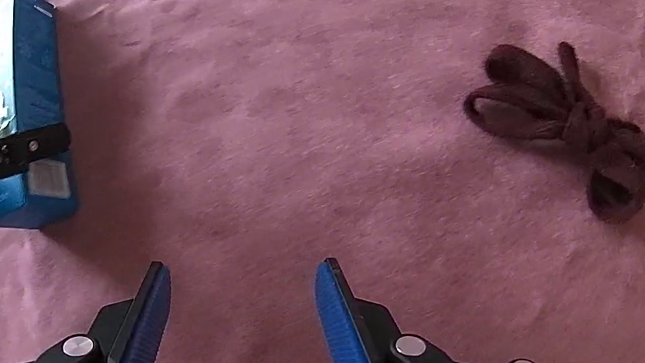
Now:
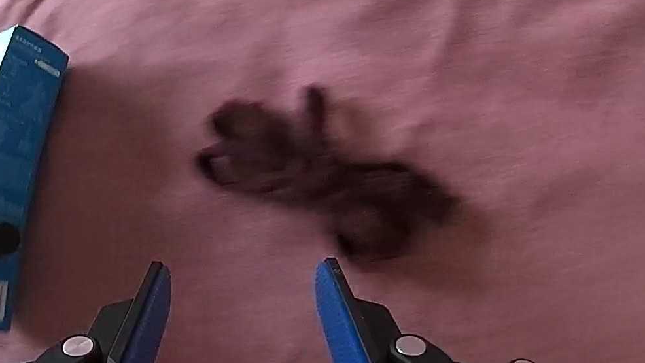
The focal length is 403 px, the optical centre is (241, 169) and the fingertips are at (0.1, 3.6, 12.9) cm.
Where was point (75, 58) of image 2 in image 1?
out of view
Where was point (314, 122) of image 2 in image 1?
[569, 78]
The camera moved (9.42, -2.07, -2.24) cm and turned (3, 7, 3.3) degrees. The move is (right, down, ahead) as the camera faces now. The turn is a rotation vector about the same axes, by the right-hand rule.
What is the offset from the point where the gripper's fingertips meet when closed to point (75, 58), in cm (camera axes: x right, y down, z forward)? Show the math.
Same point in image 1: out of view, so can't triangulate
Depth by eye ≈ 23.7 cm
Right of the camera ≈ -10.7 cm
Down from the camera ≈ -7.2 cm
Offset = (right, down, depth) - fingertips = (-10.7, -7.2, 23.7) - (0.1, 3.6, 12.9) = (-10.8, -10.8, 10.8) cm
Would the fingertips close on that exact spot? no
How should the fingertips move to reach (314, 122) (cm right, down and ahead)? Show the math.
Same point in image 1: (569, 78)
Lens distortion: too large to triangulate
Depth by eye ≈ 17.5 cm
Right of the camera = (x - centre x) * depth / focal length = (314 - 241) * 17.5 / 403 = 3.2 cm
Down from the camera = (y - centre y) * depth / focal length = (122 - 169) * 17.5 / 403 = -2.0 cm
Offset = (right, down, depth) - fingertips = (3.2, -2.0, 17.5) - (0.1, 3.6, 12.9) = (3.1, -5.6, 4.6) cm
Would the fingertips close on that exact spot? no
